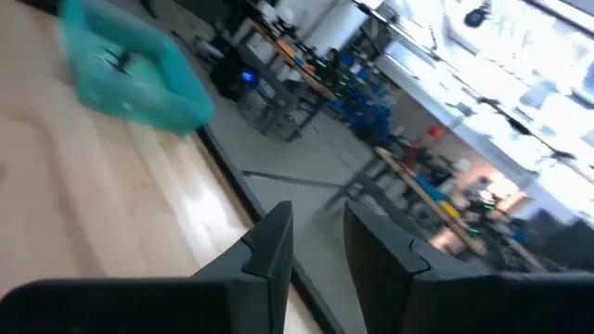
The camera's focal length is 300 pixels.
Measured sideways from the fingers, the position of the teal bin near (158, 96) is 20.3 cm to the left.
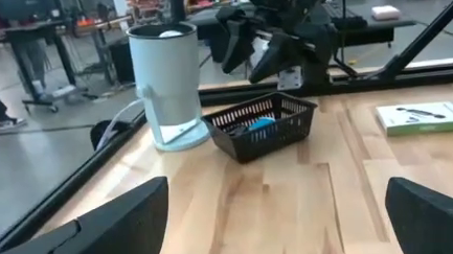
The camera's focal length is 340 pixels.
Measured sideways from the fingers, the position of the black basket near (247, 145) is 1.4 cm to the left.
